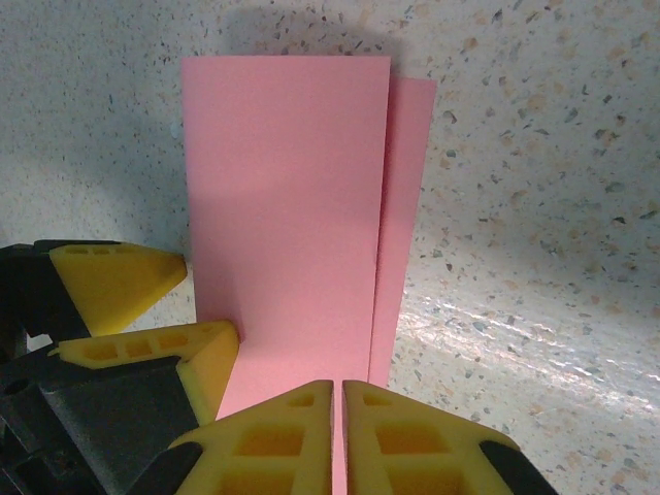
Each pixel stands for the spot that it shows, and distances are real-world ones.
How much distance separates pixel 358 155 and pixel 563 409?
0.329 ft

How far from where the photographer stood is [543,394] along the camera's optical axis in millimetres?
121

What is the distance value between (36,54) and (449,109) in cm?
30.9

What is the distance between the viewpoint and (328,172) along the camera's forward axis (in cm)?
13.9

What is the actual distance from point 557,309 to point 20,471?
162mm

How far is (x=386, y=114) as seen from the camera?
0.413ft

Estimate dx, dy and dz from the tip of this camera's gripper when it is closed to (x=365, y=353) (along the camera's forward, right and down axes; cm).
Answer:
(6.4, 1.2, 0.5)

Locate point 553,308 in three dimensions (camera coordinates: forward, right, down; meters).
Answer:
(0.113, 0.063, 0.016)

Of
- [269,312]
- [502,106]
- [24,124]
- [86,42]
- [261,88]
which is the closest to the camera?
[502,106]

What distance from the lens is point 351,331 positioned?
15.6 cm

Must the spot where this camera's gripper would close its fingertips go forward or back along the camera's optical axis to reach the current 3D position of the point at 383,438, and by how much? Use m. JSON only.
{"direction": "back", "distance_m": 0.021}

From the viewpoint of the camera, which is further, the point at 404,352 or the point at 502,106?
the point at 404,352

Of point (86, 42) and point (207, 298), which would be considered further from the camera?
point (86, 42)

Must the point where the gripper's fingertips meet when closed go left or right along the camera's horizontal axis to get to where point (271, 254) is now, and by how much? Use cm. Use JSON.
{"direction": "left", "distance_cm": 2.4}

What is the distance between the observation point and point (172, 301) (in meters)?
0.247

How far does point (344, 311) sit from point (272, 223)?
0.142 ft

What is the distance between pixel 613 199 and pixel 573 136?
18 mm

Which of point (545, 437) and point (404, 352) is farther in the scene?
point (404, 352)

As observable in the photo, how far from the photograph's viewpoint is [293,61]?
0.132 meters

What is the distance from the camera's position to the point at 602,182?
0.099 meters

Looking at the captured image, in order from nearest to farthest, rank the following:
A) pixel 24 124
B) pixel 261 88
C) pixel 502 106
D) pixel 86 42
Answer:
pixel 502 106, pixel 261 88, pixel 86 42, pixel 24 124

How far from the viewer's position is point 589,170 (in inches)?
3.94

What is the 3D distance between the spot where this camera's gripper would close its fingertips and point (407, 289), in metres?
0.059

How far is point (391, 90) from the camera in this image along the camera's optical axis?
0.126m

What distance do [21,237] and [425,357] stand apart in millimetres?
447

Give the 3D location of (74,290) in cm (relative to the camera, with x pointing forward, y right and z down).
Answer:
(19.9, -12.8, 1.9)

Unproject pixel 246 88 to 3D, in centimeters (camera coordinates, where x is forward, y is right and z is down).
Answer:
(14.0, -2.9, -5.7)
